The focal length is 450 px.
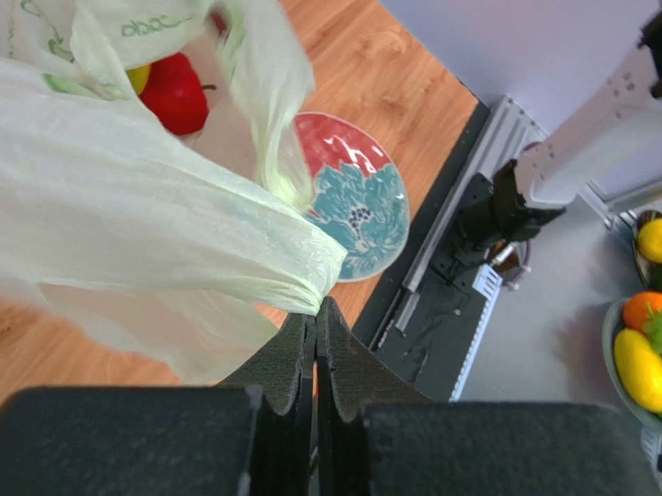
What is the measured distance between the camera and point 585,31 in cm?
67.8

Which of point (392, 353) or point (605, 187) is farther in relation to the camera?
point (605, 187)

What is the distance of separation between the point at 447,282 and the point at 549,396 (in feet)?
0.733

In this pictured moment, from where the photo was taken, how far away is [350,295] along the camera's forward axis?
21.08 inches

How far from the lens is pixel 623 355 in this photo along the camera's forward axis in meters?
0.685

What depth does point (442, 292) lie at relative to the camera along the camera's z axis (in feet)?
1.959

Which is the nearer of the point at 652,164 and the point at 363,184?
the point at 363,184

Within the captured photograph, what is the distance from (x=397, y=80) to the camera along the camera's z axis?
692 mm

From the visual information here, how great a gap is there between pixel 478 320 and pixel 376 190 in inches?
8.91

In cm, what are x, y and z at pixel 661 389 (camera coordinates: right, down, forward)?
(47.4, 20.3, 64.6)

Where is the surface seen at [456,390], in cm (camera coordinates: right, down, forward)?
(15.7, 17.8, 56.0)

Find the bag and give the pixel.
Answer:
(78, 196)

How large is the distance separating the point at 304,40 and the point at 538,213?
0.390 meters

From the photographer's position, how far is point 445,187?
67.3 cm

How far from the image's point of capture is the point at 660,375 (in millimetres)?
652

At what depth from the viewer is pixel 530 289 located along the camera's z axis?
2.239ft

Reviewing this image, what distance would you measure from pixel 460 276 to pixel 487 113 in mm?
353

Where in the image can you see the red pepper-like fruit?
[175, 93]

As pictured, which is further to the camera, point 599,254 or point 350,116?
point 599,254
